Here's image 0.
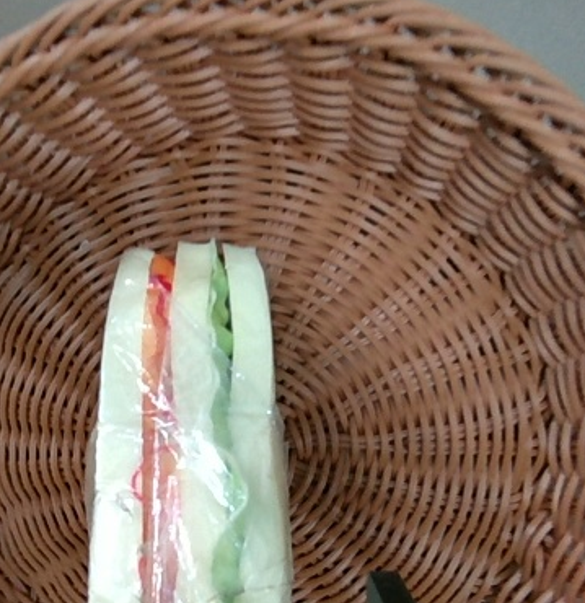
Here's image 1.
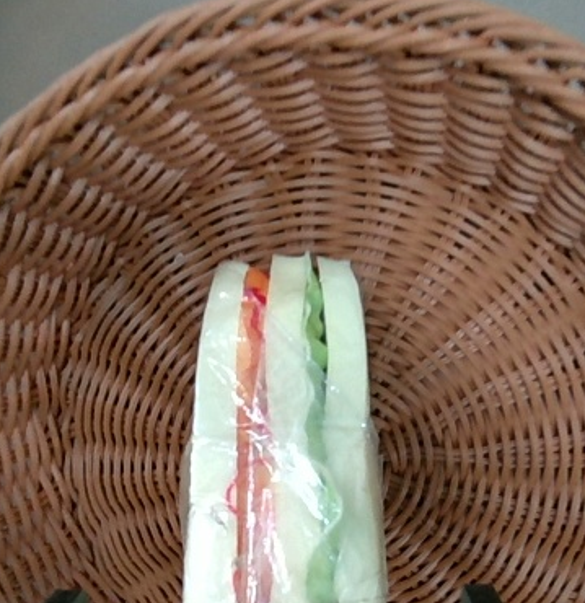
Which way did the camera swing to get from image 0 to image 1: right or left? left
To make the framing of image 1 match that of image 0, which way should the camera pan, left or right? right
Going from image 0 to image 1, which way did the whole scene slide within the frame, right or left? right
